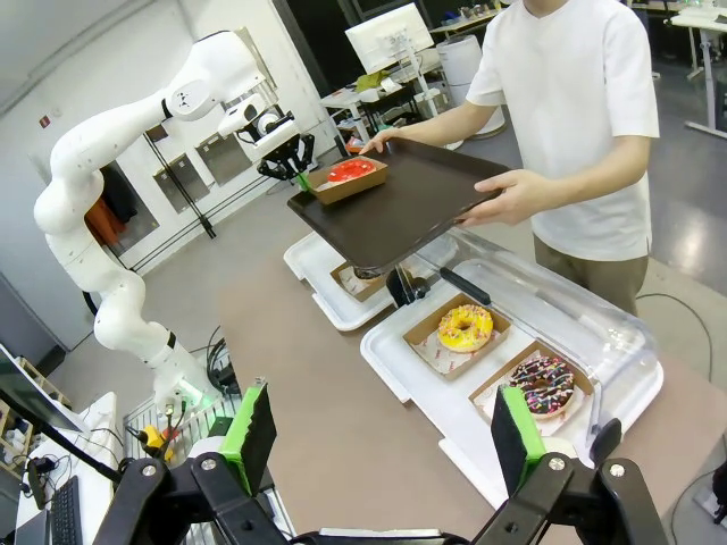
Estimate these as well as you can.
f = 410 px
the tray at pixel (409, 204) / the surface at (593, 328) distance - 0.35 metres
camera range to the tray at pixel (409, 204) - 0.65 metres
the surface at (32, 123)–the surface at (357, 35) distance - 3.32 metres
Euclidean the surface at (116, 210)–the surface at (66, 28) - 2.04 metres
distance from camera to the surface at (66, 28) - 2.71 metres
